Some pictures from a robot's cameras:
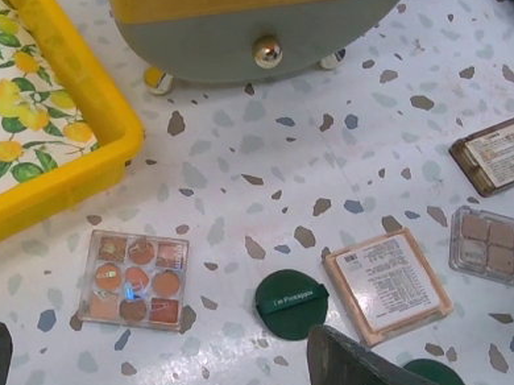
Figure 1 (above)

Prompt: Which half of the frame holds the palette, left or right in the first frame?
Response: Left

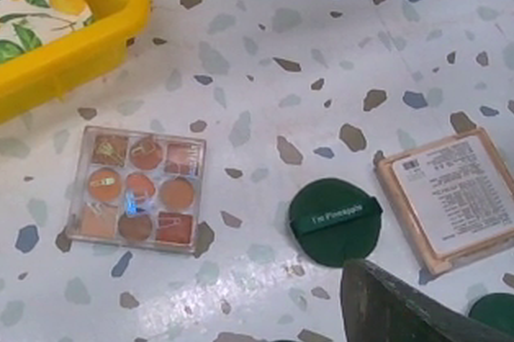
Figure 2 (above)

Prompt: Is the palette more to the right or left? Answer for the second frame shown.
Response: Left

